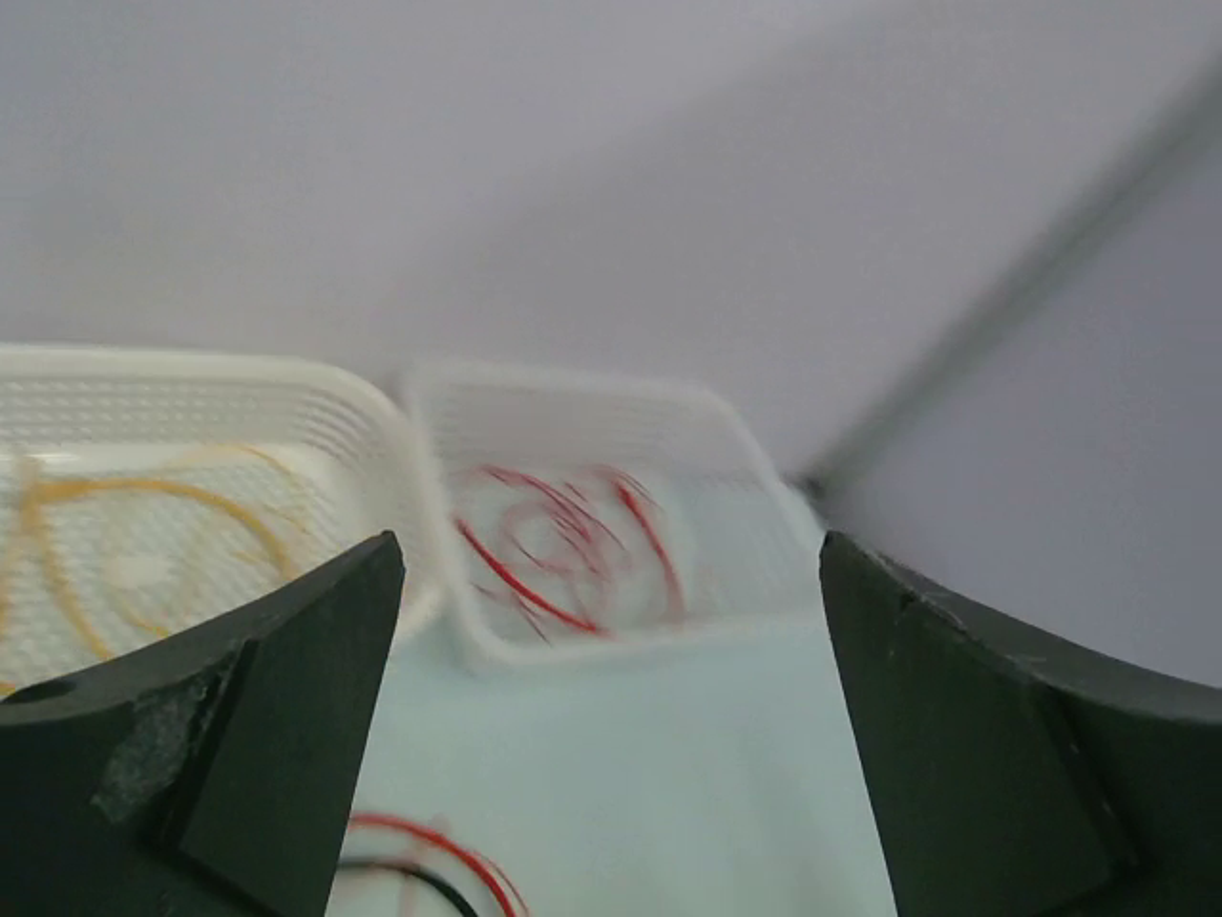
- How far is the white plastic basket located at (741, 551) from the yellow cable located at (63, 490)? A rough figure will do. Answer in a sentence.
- Measured in 3D, the distance from the white plastic basket located at (741, 551) to the yellow cable located at (63, 490) is 54 cm.
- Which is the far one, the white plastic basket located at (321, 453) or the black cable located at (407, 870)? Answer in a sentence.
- Of the pair the white plastic basket located at (321, 453) and the black cable located at (407, 870), the one farther out is the white plastic basket.
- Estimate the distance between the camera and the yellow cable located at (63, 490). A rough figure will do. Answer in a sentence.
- The photo places the yellow cable located at (63, 490) at a depth of 49 cm.
